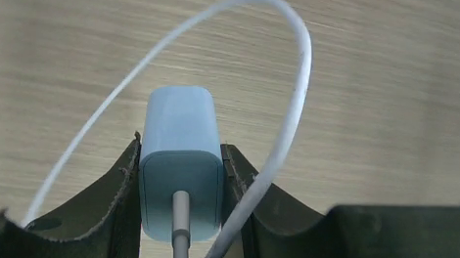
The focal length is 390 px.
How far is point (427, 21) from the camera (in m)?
0.41
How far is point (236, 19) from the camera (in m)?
0.36
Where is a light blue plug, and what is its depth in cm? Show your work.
Position in the image: (180, 150)
Edges: (140, 164), (222, 164)
Span in the image = 222 - 140 = 82 px
True span ≈ 2.5 cm
Distance = focal length * true span / span in the image = 390 * 2.5 / 82 = 11.9 cm
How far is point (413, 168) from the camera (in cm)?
41.9
